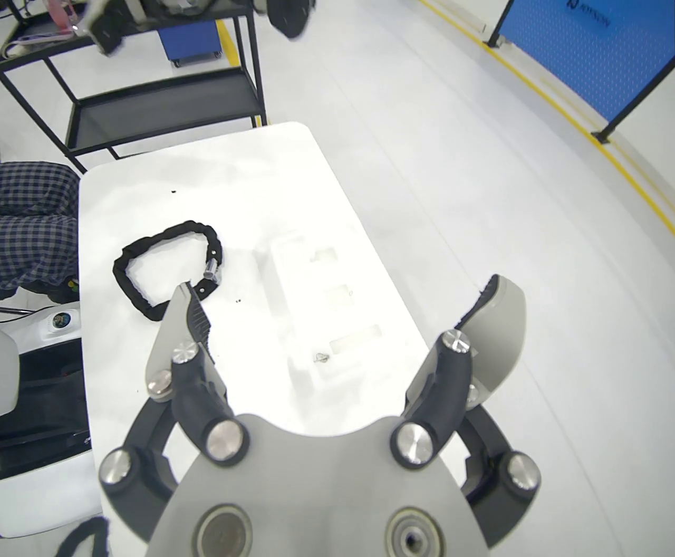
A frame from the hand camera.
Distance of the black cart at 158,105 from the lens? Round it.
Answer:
That's 1.01m.
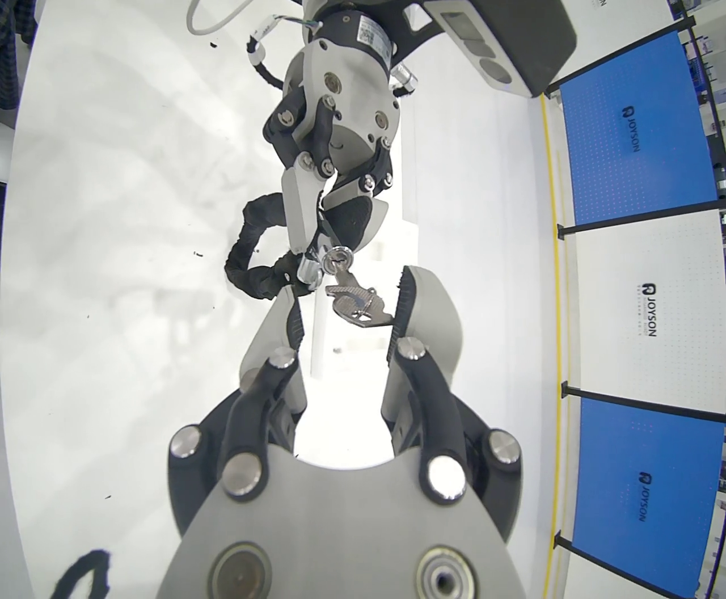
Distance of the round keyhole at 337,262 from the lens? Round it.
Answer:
That's 0.15m.
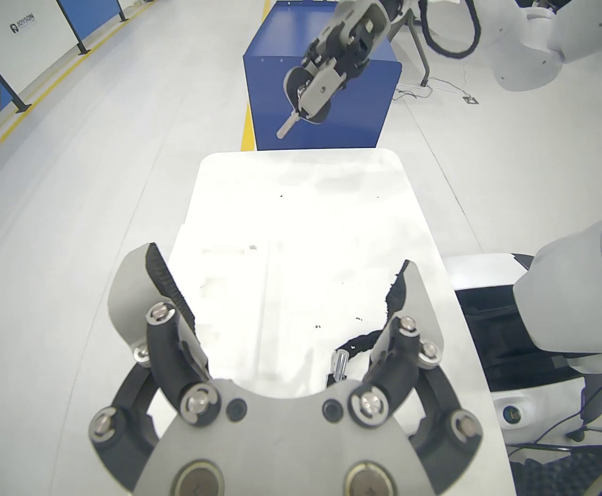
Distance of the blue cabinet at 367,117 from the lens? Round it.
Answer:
That's 0.65m.
